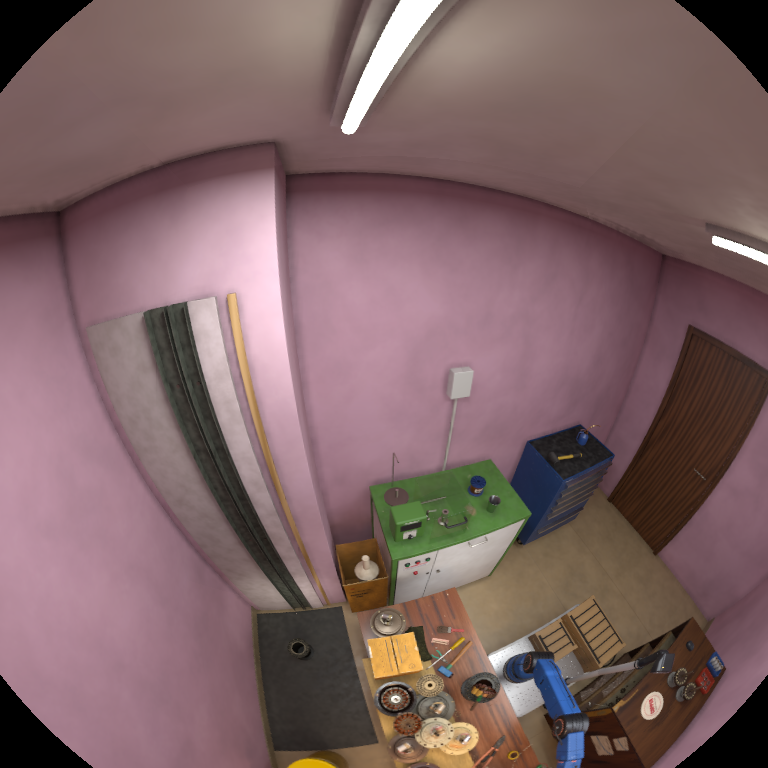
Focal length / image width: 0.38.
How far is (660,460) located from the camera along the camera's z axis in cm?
179.7

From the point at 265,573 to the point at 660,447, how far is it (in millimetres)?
3354

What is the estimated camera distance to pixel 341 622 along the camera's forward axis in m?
1.611

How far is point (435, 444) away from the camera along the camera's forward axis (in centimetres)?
175.8

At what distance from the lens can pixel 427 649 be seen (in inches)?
36.91

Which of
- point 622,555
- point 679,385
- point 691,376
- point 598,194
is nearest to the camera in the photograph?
point 598,194

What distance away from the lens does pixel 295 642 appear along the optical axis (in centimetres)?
131.1

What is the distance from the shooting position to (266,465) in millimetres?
970

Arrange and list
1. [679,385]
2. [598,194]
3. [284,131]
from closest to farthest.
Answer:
1. [284,131]
2. [598,194]
3. [679,385]

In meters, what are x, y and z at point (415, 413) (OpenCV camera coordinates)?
(0.174, 0.163, 1.595)

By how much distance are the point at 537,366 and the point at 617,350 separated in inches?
39.96

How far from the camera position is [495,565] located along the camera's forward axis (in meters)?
1.810

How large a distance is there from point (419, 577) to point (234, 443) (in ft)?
4.558

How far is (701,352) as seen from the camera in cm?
134.0

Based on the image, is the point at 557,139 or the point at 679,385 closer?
the point at 557,139

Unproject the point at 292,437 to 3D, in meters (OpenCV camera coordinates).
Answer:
(-0.310, 0.181, 0.940)

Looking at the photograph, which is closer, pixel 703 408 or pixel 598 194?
pixel 598 194

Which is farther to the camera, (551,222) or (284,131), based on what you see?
(551,222)

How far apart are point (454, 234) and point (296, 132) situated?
0.872 meters

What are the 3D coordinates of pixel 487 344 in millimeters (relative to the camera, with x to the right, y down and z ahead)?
(562, -215, 1500)

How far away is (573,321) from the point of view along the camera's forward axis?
1.593 meters

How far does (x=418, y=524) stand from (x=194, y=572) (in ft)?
3.915

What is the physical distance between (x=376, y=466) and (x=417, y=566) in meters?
0.656
